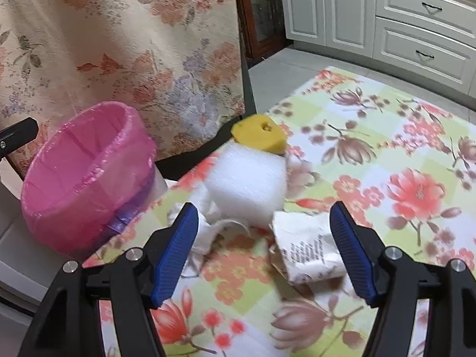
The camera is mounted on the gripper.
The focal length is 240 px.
**A gripper starting at the camera moves straight at a fixed speed. Which of the white foam block at (246, 183) or the yellow sponge takes more time to reach?**
the yellow sponge

**Does the yellow sponge fall short of being as far from the camera as the white foam block at (246, 183)?**
no

**To spot the green-patterned cloth at (442, 190) near the beginning of an edge-to-edge sweep of the photo, should the sweep begin at the left or right edge?**
right

